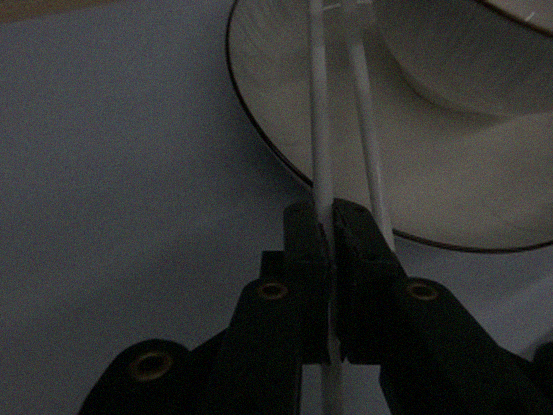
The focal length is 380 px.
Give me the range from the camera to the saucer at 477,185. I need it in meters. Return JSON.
{"value_m": 0.164}

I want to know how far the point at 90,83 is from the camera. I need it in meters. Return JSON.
{"value_m": 0.177}

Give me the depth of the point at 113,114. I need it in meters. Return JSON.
{"value_m": 0.171}

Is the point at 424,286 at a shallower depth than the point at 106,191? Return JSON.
{"value": true}

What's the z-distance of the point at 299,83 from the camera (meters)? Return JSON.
{"value_m": 0.180}

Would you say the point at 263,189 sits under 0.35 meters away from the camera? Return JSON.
{"value": true}

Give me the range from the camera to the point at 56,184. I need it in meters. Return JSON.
{"value_m": 0.154}

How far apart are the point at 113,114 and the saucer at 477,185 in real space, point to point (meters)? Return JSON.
{"value_m": 0.166}

